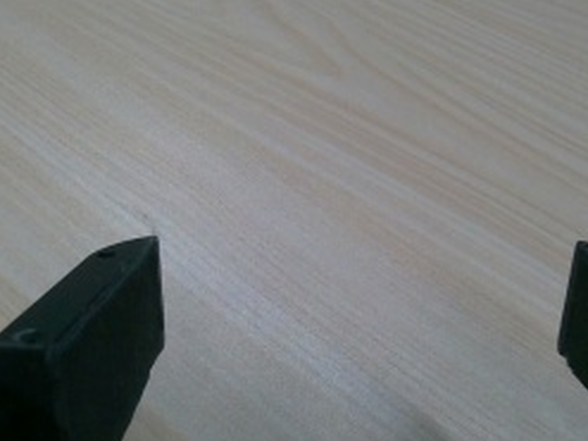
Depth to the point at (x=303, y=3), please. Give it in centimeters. 22.4 centimeters
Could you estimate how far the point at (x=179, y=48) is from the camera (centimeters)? 19.5 centimeters
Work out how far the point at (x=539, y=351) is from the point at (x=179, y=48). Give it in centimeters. 15.8 centimeters
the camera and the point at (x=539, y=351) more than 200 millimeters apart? no
